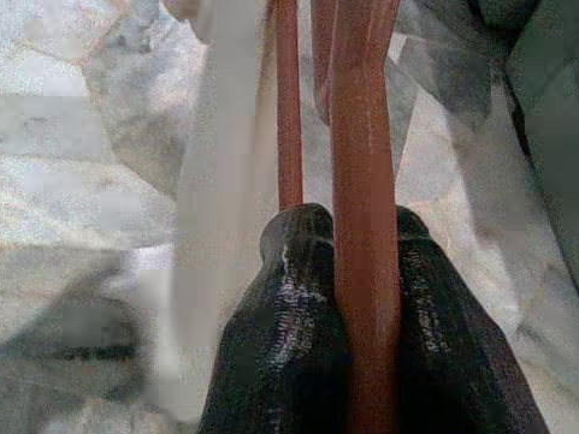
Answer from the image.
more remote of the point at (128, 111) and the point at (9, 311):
the point at (128, 111)
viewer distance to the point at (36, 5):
0.893 m
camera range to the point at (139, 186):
0.795 m
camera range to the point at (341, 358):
0.060 m
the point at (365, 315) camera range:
0.063 m
